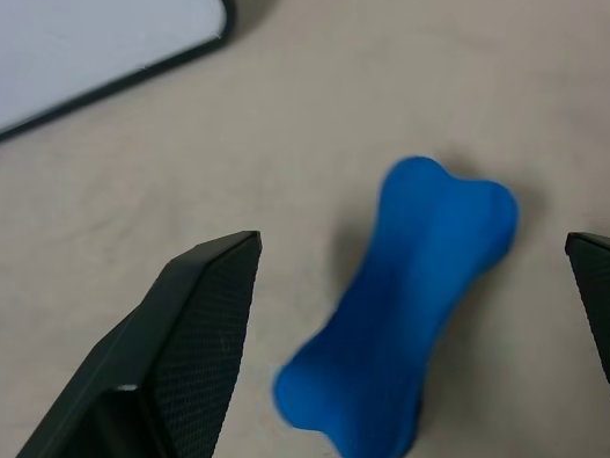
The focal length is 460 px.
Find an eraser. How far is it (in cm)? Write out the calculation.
Pixel: (403, 314)
Endpoints: (330, 440), (460, 179)
Size in the image = √((460 - 330)² + (440 - 179)²) = 292 px
Physical size ≈ 6.8 cm
Distance = focal length × physical size / size in the image = 460 × 6.8 / 292 = 10.7 cm
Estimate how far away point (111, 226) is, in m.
0.14
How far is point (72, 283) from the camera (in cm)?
14.1
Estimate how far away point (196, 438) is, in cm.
6.6
